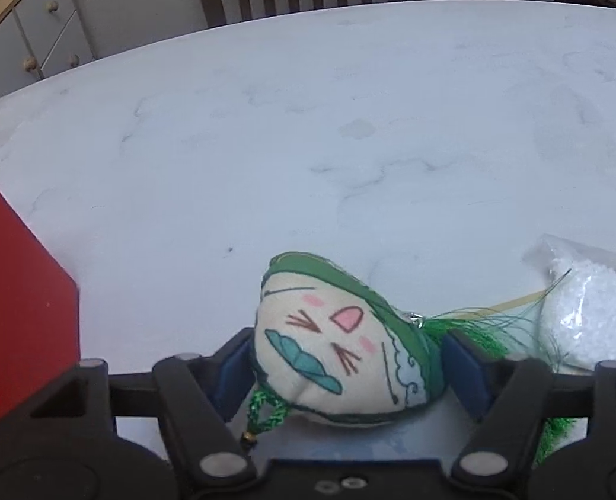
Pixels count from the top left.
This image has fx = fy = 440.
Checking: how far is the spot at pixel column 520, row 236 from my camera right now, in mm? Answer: Depth: 200 mm.
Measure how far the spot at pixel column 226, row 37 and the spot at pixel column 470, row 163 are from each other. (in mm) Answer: ~234 mm
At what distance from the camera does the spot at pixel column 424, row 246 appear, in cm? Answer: It's roughly 20.2 cm from the lens.
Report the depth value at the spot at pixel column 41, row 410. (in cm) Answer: 7.3 cm.
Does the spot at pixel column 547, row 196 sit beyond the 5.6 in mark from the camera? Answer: yep
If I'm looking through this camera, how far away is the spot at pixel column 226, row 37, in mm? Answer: I'd say 339 mm.
